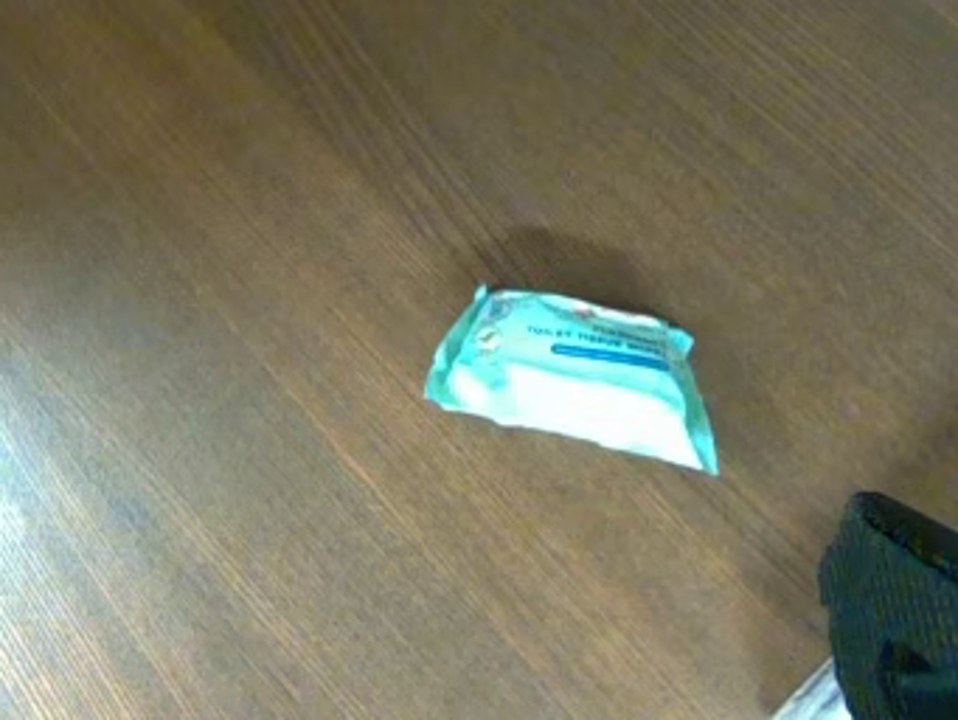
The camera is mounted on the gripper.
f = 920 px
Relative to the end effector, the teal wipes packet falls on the right.
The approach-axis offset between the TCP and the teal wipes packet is 25.2 centimetres.
